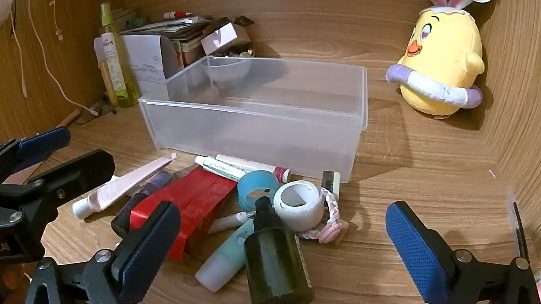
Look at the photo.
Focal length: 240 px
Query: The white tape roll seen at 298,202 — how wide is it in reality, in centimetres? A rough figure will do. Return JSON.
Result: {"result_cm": 4}
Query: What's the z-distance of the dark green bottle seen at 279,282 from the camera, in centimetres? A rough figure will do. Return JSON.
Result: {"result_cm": 12}
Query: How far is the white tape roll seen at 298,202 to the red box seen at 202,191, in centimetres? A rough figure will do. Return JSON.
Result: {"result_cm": 9}
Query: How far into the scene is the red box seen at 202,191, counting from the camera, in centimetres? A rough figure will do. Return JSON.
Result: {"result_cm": 21}
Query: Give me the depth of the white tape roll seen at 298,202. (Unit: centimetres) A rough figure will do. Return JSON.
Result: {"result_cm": 19}
